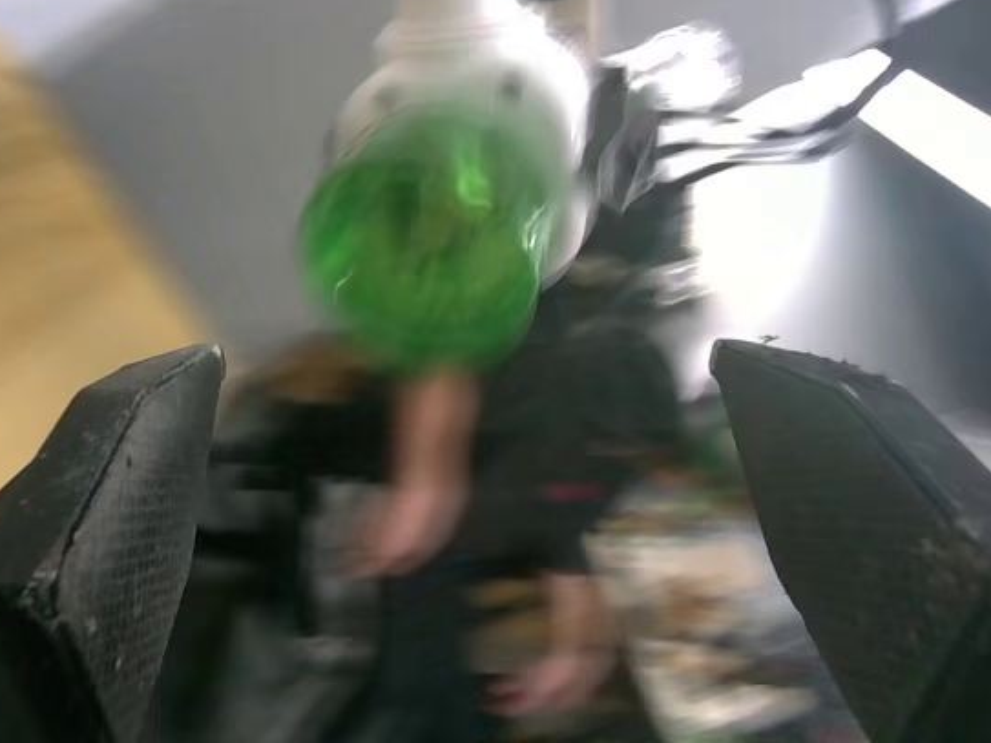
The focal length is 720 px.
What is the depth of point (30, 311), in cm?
37.4
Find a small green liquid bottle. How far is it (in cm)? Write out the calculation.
Position in the image: (440, 296)
Edges: (304, 214), (544, 258)
Span in pixels = sqrt((544 - 304)**2 + (258 - 214)**2) = 244 px
Physical span ~ 4.7 cm
Depth = focal length * physical span / span in pixels = 720 * 4.7 / 244 = 13.9 cm
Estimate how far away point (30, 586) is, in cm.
5.6
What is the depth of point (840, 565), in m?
0.074
